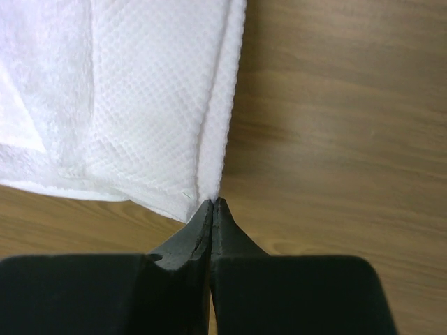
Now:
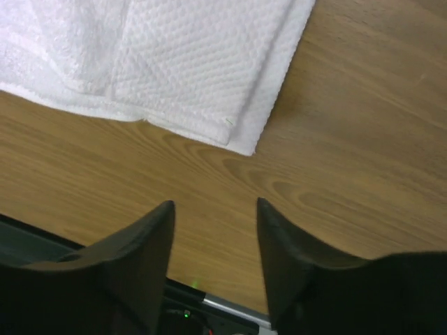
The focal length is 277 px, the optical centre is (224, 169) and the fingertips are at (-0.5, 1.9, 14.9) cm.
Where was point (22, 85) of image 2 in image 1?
[32, 180]
